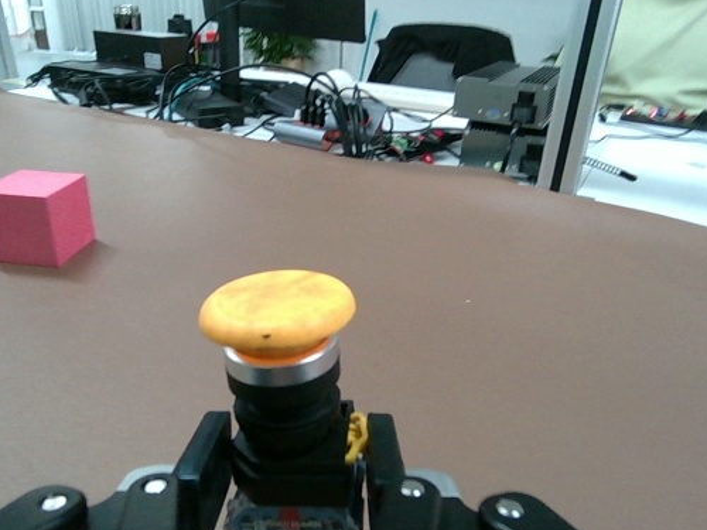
Prompt: Checking: how far is the surface at [149, 98] from my camera right now?
(A) 0.577 m (B) 0.307 m (C) 1.085 m
Response: C

Prompt: How far is the surface at [183, 372] from me, looking through this camera?
(A) 0.316 m (B) 3.293 m (C) 0.691 m (D) 1.508 m
Response: A

Prompt: how far is the surface at [60, 215] from the surface at [392, 517] in real life
(A) 0.806 m (B) 0.396 m (C) 0.194 m (D) 1.643 m
Response: B

Prompt: Which is more close to camera, the surface at [405, 30] or the surface at [392, 517]?
(A) the surface at [392, 517] (B) the surface at [405, 30]
Response: A

Prompt: Which is farther away in this picture, the surface at [105, 139] or the surface at [419, 526]?
(A) the surface at [419, 526] (B) the surface at [105, 139]
Response: B

Prompt: How far off is the surface at [149, 98] from the surface at [183, 372]?
(A) 0.922 m (B) 1.840 m
Response: A

Prompt: Depth estimate for the surface at [60, 215], please.
(A) 0.415 m (B) 0.637 m
Response: A

Prompt: Not the pixel distance, the real one: how far is the surface at [105, 139] from the surface at [419, 526]?
(A) 1.473 m (B) 0.813 m
Response: B

